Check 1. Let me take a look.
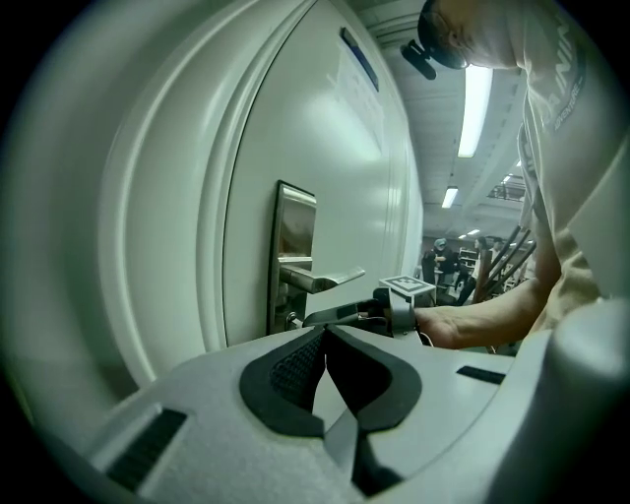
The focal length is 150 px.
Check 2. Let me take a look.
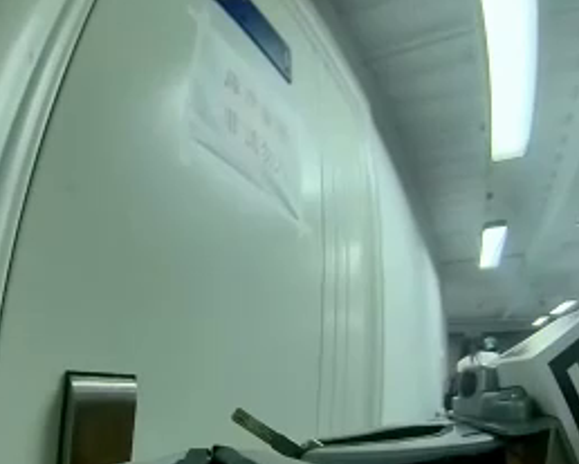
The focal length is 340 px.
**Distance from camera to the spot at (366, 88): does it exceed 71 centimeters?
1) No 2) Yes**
2) Yes

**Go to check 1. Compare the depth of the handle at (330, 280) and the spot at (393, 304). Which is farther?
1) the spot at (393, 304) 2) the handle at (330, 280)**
2) the handle at (330, 280)

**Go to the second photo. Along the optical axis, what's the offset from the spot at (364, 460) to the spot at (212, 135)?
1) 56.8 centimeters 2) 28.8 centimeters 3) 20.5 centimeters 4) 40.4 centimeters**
2) 28.8 centimeters

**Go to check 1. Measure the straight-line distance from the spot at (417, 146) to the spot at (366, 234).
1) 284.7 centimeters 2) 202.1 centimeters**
2) 202.1 centimeters

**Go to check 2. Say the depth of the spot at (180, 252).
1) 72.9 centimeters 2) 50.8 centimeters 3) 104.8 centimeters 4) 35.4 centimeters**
4) 35.4 centimeters

